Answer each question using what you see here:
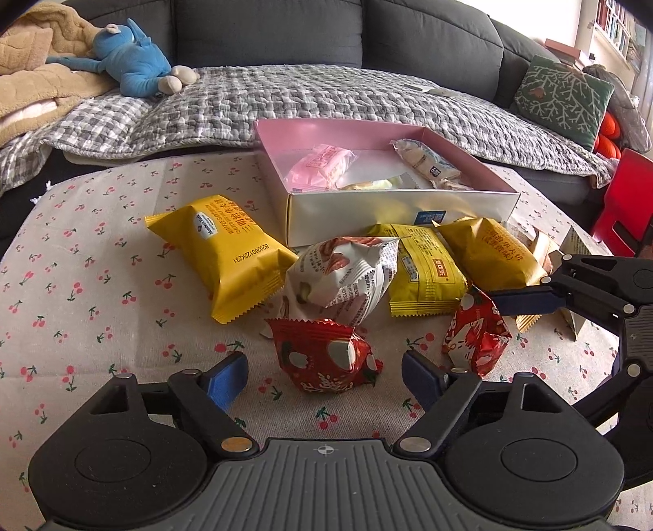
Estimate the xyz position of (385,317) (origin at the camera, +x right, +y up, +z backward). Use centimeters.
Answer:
(3.9, -2.4, -20.1)

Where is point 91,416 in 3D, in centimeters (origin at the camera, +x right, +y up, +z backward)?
(-6.1, -3.5, -5.6)

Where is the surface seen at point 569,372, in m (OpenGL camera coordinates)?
(0.185, -0.069, -0.172)

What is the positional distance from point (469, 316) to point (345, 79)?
59.2cm

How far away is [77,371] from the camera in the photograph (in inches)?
5.44

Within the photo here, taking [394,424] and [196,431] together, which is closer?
[196,431]

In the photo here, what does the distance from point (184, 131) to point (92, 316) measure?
0.276m

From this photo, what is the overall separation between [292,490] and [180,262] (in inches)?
8.13

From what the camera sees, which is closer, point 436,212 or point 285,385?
point 285,385

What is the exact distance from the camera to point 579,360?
0.180 metres

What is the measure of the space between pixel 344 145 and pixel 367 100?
109 mm

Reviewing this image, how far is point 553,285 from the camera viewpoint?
148 mm

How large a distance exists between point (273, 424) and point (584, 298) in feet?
0.606

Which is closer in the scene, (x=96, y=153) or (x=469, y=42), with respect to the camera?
(x=96, y=153)

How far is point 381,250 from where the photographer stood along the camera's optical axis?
6.30 inches

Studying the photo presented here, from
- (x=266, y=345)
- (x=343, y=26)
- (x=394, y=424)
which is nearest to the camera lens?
(x=394, y=424)

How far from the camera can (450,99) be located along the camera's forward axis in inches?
19.49

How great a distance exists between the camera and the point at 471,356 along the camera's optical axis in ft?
0.507

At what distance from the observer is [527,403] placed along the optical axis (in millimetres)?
74

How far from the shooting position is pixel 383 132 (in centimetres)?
38.7

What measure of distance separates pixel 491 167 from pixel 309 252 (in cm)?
45.9

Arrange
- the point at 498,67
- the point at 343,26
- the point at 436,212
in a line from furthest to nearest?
the point at 498,67, the point at 343,26, the point at 436,212

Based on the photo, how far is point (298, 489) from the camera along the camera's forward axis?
0.047m
